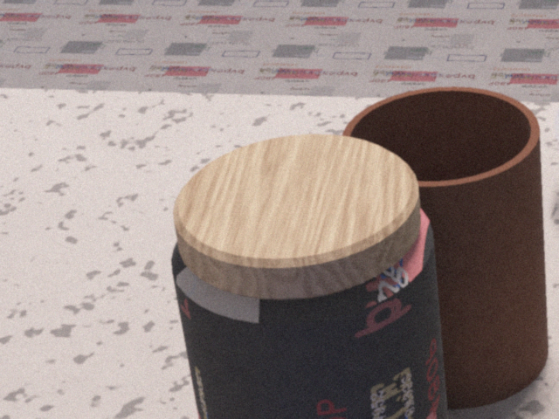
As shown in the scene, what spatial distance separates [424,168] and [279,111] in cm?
19.4

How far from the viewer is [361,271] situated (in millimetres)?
500

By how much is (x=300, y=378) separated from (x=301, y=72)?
196.9cm

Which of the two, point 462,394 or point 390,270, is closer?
point 390,270

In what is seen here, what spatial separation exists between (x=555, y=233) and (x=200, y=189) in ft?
0.699

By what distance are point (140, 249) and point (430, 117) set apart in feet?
0.536

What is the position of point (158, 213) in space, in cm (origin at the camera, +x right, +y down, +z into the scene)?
(-5.4, 0.2, 74.3)

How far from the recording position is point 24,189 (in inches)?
30.51

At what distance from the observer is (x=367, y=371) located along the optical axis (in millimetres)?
514

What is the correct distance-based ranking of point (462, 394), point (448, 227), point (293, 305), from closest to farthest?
point (293, 305) < point (448, 227) < point (462, 394)

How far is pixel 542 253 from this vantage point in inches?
23.54

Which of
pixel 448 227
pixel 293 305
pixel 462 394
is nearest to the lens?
pixel 293 305

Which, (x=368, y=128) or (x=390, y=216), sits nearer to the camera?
(x=390, y=216)

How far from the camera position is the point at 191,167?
0.775m

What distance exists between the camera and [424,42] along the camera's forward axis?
98.39 inches

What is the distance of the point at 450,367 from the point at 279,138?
10.8 cm

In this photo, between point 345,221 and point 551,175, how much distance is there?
0.246 metres

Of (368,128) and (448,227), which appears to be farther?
(368,128)

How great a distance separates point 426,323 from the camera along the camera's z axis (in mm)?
527

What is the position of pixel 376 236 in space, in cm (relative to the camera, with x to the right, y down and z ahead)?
(2.9, 0.8, 50.0)

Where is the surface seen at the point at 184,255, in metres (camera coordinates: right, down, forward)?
(-0.029, 0.014, 0.519)

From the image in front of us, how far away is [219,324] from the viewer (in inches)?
20.12

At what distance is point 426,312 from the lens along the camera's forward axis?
52.6cm
